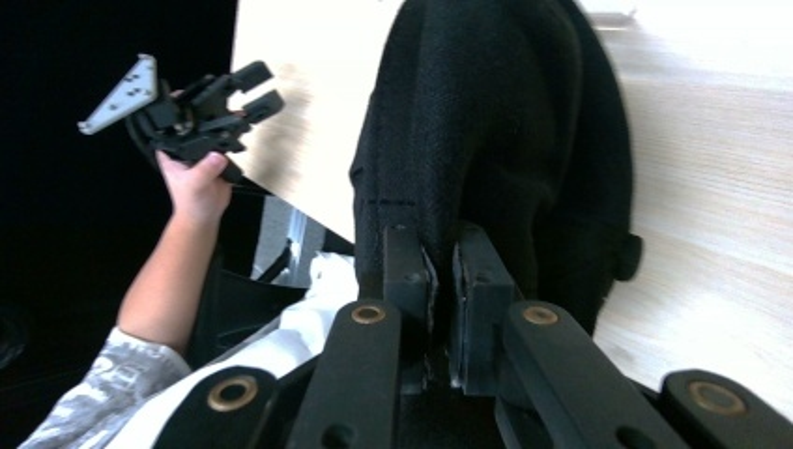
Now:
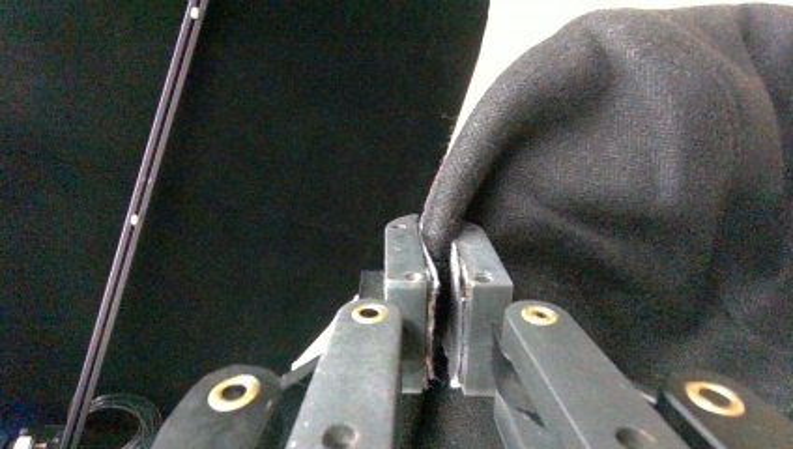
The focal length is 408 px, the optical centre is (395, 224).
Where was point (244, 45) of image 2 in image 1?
out of view
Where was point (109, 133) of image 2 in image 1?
out of view
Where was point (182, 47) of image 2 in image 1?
out of view
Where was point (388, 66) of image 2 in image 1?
out of view
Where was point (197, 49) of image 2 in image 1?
out of view
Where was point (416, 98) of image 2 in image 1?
out of view
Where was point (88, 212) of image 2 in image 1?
out of view
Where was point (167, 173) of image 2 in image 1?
out of view
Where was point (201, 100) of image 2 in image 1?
out of view
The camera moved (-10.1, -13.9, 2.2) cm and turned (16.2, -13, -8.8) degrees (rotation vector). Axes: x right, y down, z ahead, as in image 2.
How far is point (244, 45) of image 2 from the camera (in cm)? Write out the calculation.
Match in image 1: out of view, so can't triangulate
Depth by eye ≈ 106.0 cm
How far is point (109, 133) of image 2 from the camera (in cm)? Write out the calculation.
Match in image 1: out of view, so can't triangulate
Depth by eye ≈ 98.9 cm
